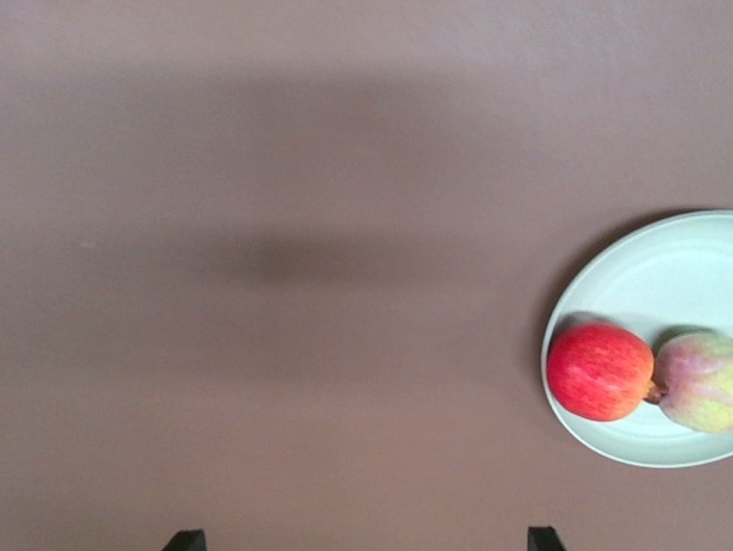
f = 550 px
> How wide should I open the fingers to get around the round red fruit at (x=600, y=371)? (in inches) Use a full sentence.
The round red fruit at (x=600, y=371) is roughly 3 in across.
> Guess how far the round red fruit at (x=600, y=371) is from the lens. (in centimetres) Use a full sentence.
The camera is separated from the round red fruit at (x=600, y=371) by 39 cm.
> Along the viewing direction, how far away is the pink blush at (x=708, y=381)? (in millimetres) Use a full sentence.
The estimated depth of the pink blush at (x=708, y=381) from the camera is 391 mm.
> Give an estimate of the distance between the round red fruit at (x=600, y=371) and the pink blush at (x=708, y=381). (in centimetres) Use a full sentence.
A string stretched from the round red fruit at (x=600, y=371) to the pink blush at (x=708, y=381) would measure 8 cm.
